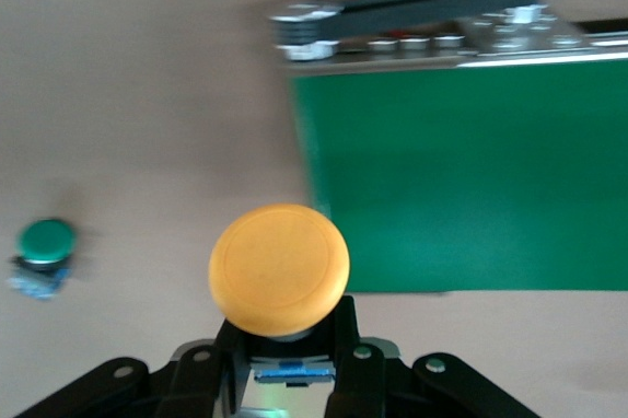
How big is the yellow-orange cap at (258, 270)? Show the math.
Physical size: about 3.9 cm
Edge pixels: (209, 270), (348, 270)
Size in the image = 348 - 209 = 139 px
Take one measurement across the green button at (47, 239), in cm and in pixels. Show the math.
Physical size: about 3.6 cm
Edge pixels: (47, 219), (47, 262)
Size in the image = 262 - 219 = 43 px
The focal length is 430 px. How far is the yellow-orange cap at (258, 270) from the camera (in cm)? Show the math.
Depth = focal length * physical size / size in the image = 430 * 3.9 / 139 = 12.1 cm
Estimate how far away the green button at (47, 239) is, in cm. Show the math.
Depth = focal length * physical size / size in the image = 430 * 3.6 / 43 = 36.0 cm
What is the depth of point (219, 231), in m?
0.349
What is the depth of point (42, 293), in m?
0.373
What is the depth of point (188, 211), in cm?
34.0
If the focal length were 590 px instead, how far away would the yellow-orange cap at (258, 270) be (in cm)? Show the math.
Depth = focal length * physical size / size in the image = 590 * 3.9 / 139 = 16.6 cm
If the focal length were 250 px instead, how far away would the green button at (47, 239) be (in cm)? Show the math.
Depth = focal length * physical size / size in the image = 250 * 3.6 / 43 = 20.9 cm
